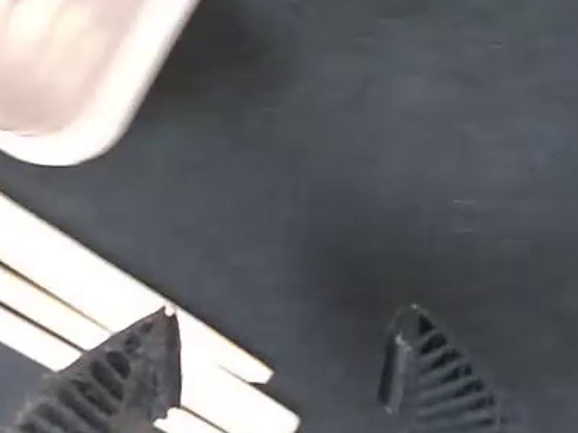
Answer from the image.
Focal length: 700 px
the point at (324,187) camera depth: 0.176 m.
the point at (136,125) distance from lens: 0.172 m.
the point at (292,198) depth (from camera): 0.176 m.
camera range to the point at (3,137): 0.167 m.
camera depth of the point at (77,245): 0.171 m.
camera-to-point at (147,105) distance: 0.172 m.
